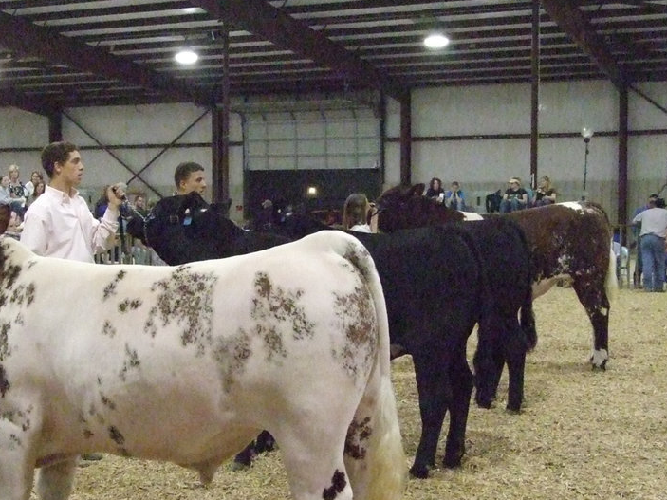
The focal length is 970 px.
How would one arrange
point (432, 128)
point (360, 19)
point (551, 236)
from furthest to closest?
point (432, 128)
point (360, 19)
point (551, 236)

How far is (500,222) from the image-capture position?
6.24 m

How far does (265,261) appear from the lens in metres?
3.32

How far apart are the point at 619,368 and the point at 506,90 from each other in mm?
17100

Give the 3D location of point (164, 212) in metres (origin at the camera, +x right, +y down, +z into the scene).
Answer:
(-1.03, -0.23, 5.85)

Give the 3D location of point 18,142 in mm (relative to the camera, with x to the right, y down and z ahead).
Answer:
(-9563, -3268, 28864)

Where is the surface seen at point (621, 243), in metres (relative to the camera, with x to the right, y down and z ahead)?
(6.25, -0.13, 21.78)

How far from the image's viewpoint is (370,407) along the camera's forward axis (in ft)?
11.3

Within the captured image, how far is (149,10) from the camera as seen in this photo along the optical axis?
18717 millimetres

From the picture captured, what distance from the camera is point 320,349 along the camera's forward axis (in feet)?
10.4

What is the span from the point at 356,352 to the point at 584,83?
23210 millimetres

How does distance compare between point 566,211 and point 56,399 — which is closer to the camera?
point 56,399

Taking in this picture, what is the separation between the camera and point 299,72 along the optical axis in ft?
80.5

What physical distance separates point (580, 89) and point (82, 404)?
23.4 m

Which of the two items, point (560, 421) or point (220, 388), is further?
point (560, 421)

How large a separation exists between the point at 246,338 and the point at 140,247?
33.9 ft

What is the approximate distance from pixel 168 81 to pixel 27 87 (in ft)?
14.9

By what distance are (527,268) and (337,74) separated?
17.3 m

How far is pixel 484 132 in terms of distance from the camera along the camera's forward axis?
84.2ft

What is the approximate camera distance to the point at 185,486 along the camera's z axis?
5155 millimetres

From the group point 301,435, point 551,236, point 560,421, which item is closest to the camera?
point 301,435

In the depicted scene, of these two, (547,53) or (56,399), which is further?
(547,53)

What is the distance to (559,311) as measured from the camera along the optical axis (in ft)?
46.2
